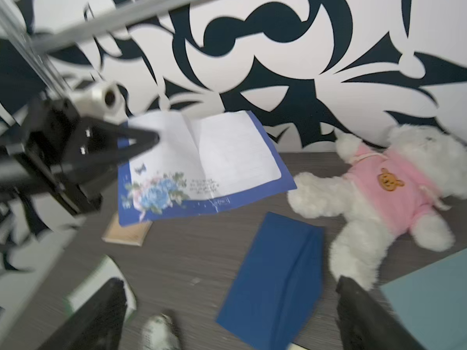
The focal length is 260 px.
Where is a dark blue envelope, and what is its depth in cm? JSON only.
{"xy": [276, 289], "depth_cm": 45.2}
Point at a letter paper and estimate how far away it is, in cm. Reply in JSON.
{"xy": [199, 164], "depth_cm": 26.9}
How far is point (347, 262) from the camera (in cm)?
37.6
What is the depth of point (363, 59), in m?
0.51
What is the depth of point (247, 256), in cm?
51.0
